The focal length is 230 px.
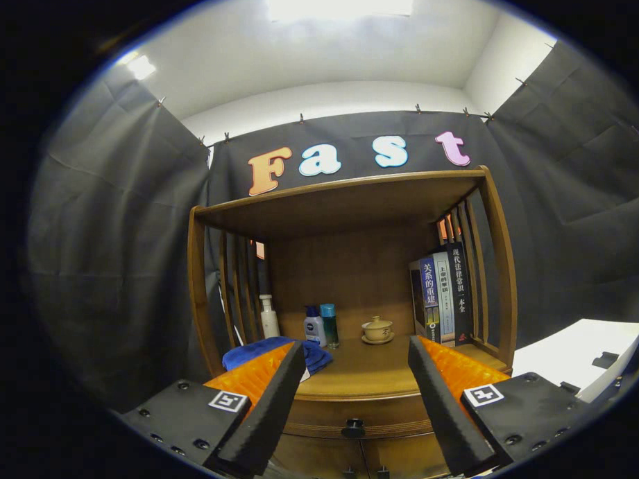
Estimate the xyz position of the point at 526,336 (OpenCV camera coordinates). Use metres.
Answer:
(1.158, 0.638, 0.767)

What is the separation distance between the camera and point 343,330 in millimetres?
648

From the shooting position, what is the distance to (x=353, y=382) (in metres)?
0.33

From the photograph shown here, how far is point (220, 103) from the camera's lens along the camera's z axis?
2262 millimetres

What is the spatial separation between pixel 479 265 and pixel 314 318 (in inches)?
17.51

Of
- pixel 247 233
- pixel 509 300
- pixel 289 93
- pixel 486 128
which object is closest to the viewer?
pixel 509 300

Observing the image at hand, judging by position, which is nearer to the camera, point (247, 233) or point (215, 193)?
point (247, 233)

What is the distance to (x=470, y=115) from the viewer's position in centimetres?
119.8

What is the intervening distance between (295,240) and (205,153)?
1291mm

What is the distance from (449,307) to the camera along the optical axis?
42.0 cm

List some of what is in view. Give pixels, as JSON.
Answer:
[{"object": "small dark round drawer knob", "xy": [352, 429]}]

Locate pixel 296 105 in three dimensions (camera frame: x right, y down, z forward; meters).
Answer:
(-0.304, -1.592, 1.969)

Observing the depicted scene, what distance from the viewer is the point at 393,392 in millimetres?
272

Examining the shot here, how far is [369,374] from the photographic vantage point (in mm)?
360

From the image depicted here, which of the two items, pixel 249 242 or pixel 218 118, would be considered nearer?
pixel 249 242

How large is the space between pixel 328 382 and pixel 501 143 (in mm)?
1882

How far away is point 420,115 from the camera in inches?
49.92

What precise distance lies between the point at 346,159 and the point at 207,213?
1.03 meters
